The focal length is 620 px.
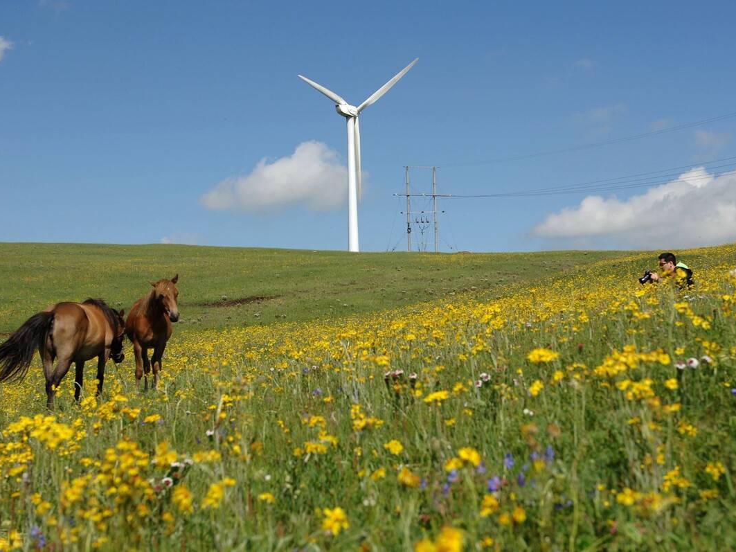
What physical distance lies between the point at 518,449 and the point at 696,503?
1196 millimetres

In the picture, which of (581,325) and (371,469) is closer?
(371,469)

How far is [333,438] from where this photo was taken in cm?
404

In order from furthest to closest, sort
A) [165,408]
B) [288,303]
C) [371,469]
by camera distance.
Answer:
[288,303] > [165,408] > [371,469]

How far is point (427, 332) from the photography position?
9.33 metres

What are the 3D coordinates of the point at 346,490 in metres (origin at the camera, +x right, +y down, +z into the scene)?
(-0.14, 1.42, 4.07)

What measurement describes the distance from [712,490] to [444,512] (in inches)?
58.0

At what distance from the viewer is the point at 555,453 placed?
3988mm

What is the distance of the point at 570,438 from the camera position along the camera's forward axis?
414cm

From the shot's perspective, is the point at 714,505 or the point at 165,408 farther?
the point at 165,408

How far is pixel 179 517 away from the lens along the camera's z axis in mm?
3830

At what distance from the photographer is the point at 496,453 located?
4.16 metres

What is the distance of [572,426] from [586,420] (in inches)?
6.0

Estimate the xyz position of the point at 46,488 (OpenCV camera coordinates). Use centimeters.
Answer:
(-278, 184, 534)

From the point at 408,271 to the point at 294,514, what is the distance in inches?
2137

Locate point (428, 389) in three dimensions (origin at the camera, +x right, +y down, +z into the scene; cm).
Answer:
(56, 104, 563)

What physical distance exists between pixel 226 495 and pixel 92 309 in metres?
12.3

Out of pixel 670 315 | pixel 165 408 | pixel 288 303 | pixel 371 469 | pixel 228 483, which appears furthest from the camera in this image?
pixel 288 303

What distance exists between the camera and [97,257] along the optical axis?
72177 millimetres

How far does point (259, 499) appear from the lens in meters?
3.88

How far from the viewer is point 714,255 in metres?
38.1

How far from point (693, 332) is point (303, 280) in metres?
48.4

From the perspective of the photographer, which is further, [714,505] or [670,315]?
[670,315]
